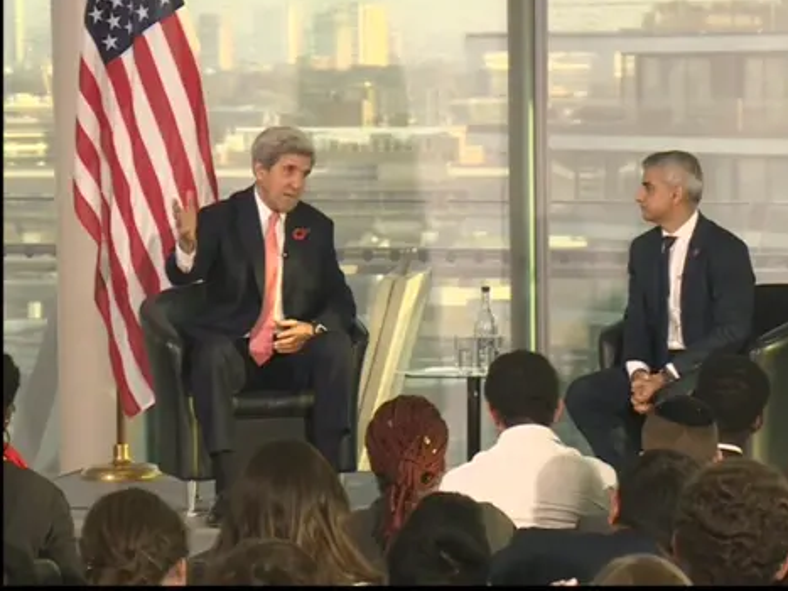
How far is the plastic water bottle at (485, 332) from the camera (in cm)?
1445.3
